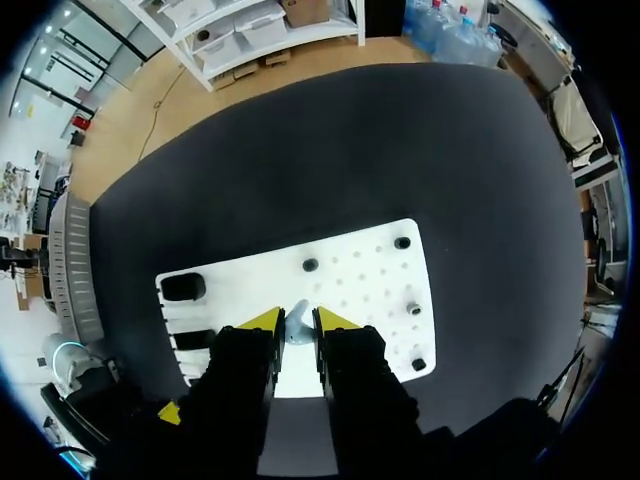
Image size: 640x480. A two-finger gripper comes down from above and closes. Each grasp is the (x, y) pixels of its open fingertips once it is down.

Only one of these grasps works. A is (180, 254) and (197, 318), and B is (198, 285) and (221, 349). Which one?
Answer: A

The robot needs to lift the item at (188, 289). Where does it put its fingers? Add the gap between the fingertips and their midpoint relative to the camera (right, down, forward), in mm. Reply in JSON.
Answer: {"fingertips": [[183, 264], [192, 308]], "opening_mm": 49, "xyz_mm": [-128, 57, 196]}

